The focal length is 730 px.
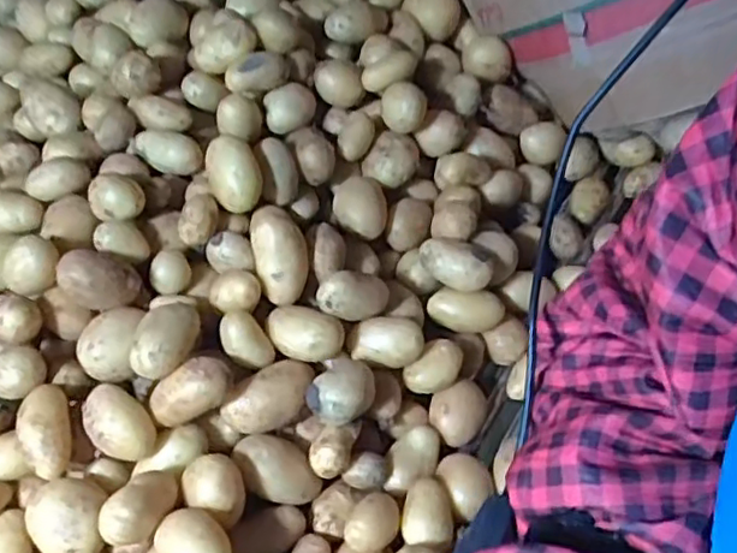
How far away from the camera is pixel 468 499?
522mm

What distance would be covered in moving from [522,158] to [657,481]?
0.458 m

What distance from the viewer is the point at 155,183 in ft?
1.910

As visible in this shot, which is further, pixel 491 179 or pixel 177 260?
pixel 491 179

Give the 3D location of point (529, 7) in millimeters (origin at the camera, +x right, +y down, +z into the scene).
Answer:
(157, -261, 710)

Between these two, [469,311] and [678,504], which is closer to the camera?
[678,504]

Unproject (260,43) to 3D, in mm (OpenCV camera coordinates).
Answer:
(-94, -201, 630)

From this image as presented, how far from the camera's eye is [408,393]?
22.67 inches

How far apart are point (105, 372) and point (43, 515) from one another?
0.341ft

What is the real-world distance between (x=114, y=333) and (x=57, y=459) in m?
0.092

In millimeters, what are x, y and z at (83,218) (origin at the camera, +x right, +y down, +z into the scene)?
(-215, -44, 548)

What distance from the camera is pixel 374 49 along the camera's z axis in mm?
675

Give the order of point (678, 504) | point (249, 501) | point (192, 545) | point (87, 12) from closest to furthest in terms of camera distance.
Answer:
point (678, 504) < point (192, 545) < point (249, 501) < point (87, 12)

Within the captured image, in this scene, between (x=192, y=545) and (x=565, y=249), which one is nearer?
(x=192, y=545)

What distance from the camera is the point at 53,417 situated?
0.483m

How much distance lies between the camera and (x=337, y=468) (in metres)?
0.508

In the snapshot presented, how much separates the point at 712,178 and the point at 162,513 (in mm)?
366

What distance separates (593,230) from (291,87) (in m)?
0.309

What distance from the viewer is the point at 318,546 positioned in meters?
0.492

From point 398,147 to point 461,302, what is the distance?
0.513 ft

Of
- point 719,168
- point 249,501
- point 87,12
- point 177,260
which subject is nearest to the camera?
point 719,168

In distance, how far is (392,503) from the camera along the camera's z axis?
0.504 metres

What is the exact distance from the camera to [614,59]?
25.54 inches
